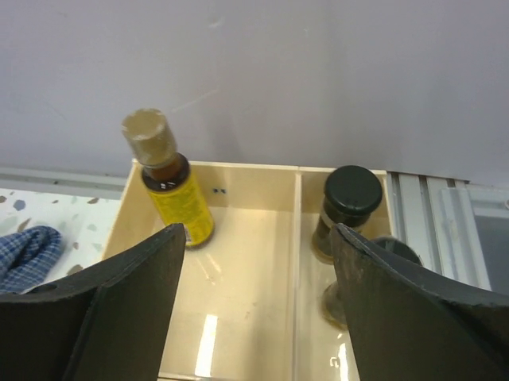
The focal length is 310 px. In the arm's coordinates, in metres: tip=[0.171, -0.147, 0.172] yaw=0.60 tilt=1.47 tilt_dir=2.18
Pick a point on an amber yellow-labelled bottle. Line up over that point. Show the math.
Amber yellow-labelled bottle: pixel (171, 190)
Going straight down, the gripper lands at: (272, 311)
Gap right in the image ≈ -0.067 m
Gap up in the image ≈ 0.059 m
Image right, in the arm's axes = (cos(yaw), sin(yaw)) = (cos(0.60), sin(0.60)) = (0.825, 0.565)
Image up, in the arm's axes = (-sin(yaw), cos(yaw)) = (-0.565, 0.825)
Move = gap right × image right + gap up × image up = -0.067 × (0.825, 0.565) + 0.059 × (-0.565, 0.825) = (-0.089, 0.011) m
New position = tip + move = (0.171, -0.147) + (-0.089, 0.011) = (0.082, -0.136) m
Distance to move = √((-0.089)² + 0.011²) = 0.090 m
Lined up to begin with (within 0.02 m)? 0.090 ≥ 0.02, so no
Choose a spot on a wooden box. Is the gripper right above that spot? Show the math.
Wooden box: pixel (238, 278)
Going straight down, the gripper lands at: (272, 311)
Gap right in the image ≈ -0.031 m
Gap up in the image ≈ 0.031 m
Image right, in the arm's axes = (cos(yaw), sin(yaw)) = (cos(0.60), sin(0.60)) = (0.825, 0.565)
Image up, in the arm's axes = (-sin(yaw), cos(yaw)) = (-0.565, 0.825)
Move = gap right × image right + gap up × image up = -0.031 × (0.825, 0.565) + 0.031 × (-0.565, 0.825) = (-0.043, 0.008) m
New position = tip + move = (0.171, -0.147) + (-0.043, 0.008) = (0.128, -0.139) m
Distance to move = √((-0.043)² + 0.008²) = 0.044 m
Lined up (within 0.02 m)? 0.044 ≥ 0.02, so no
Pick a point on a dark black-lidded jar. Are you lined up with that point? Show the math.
Dark black-lidded jar: pixel (347, 208)
Going straight down, the gripper lands at: (272, 311)
Gap right in the image ≈ 0.056 m
Gap up in the image ≈ 0.043 m
Image right, in the arm's axes = (cos(yaw), sin(yaw)) = (cos(0.60), sin(0.60)) = (0.825, 0.565)
Image up, in the arm's axes = (-sin(yaw), cos(yaw)) = (-0.565, 0.825)
Move = gap right × image right + gap up × image up = 0.056 × (0.825, 0.565) + 0.043 × (-0.565, 0.825) = (0.022, 0.067) m
New position = tip + move = (0.171, -0.147) + (0.022, 0.067) = (0.193, -0.080) m
Distance to move = √(0.022² + 0.067²) = 0.071 m
Lined up (within 0.02 m)? 0.071 ≥ 0.02, so no
